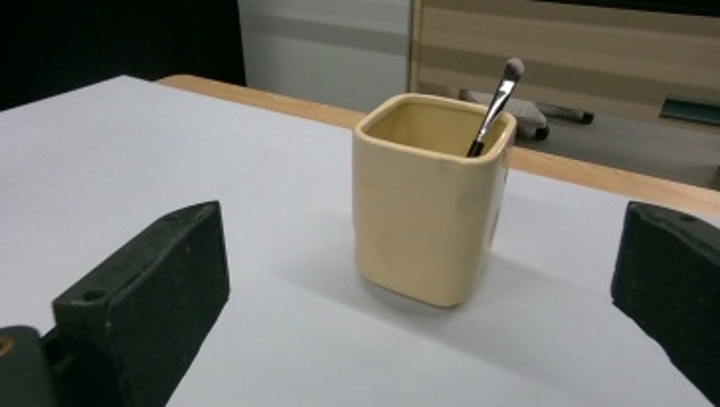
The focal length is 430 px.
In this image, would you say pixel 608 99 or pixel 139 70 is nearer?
pixel 608 99

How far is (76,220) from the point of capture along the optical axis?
1.165 ft

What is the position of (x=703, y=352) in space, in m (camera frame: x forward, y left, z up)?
(0.063, -0.052, -0.023)

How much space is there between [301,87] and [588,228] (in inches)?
64.57

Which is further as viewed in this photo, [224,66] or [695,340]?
[224,66]

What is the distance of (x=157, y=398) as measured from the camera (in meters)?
0.070

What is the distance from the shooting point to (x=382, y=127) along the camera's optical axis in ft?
0.875

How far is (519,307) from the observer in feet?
0.886

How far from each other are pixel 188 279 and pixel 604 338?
25.3cm

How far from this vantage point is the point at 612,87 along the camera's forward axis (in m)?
1.241

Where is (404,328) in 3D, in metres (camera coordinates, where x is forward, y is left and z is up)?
(0.258, -0.027, -0.075)

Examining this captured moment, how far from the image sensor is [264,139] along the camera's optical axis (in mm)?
479

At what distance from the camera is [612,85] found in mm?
1239

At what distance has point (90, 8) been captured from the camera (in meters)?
1.351

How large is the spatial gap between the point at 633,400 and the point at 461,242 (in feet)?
0.388

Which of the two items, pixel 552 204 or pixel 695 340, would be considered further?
pixel 552 204

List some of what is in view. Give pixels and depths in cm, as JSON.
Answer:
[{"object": "cup", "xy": [430, 196], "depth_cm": 22.2}]

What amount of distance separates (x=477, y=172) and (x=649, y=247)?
0.139 metres
